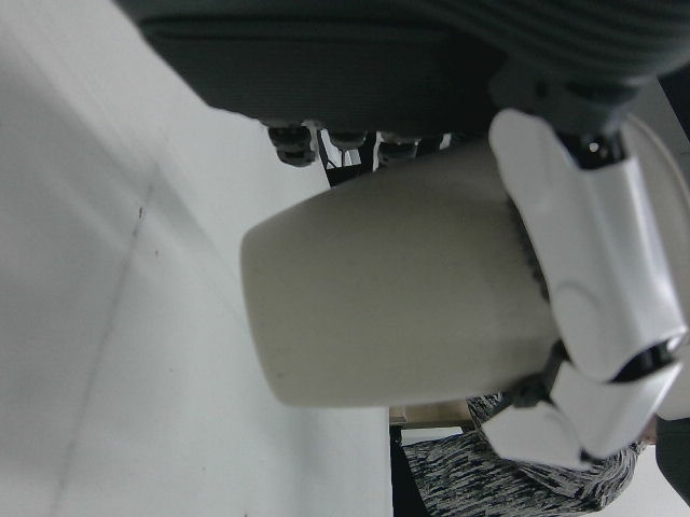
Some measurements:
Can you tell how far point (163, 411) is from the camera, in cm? 28.1
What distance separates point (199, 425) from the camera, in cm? 32.0
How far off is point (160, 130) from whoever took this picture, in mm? 308
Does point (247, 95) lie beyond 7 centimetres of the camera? yes
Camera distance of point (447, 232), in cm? 11.1
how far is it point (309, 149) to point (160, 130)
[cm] 17.6
